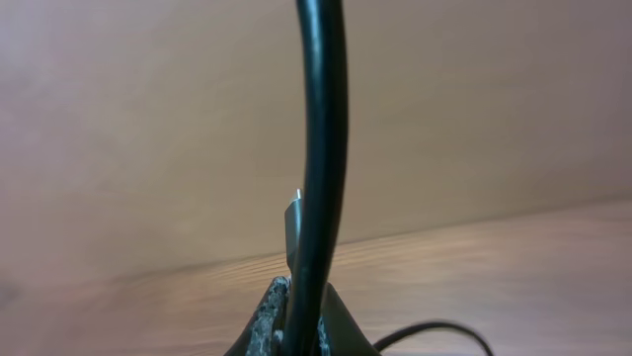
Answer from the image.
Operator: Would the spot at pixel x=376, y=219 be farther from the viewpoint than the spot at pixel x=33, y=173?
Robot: Nope.
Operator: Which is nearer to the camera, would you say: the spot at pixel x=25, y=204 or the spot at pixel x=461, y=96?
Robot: The spot at pixel x=461, y=96.
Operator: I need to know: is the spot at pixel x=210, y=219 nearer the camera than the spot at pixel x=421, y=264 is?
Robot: Nope.
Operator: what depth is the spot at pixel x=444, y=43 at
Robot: 0.302 m.
